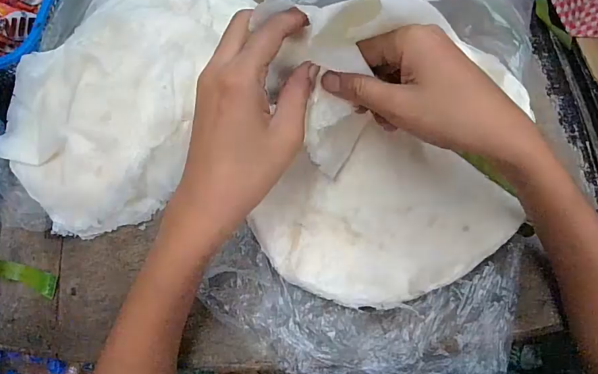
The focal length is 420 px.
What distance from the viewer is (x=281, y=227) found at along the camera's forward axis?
302 mm

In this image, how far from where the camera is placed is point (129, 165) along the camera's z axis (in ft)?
1.04

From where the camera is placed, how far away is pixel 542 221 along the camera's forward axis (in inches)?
9.24

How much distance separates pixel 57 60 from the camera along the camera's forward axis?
35.2 cm

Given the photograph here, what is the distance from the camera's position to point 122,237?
0.34 metres

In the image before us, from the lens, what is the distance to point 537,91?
0.34m

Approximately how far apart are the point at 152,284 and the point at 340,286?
0.13 metres

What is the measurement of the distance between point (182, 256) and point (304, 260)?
0.310ft

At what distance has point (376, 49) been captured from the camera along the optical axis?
0.790ft

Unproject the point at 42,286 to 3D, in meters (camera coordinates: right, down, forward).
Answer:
(-0.243, 0.093, 0.330)

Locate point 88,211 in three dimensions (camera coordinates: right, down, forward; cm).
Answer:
(-18.5, 2.1, 33.1)

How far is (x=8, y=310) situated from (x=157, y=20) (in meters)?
0.33

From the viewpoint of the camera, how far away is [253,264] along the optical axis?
0.30m

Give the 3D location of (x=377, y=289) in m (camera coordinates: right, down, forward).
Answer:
(0.054, 0.071, 0.277)

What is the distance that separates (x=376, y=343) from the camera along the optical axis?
0.28 meters
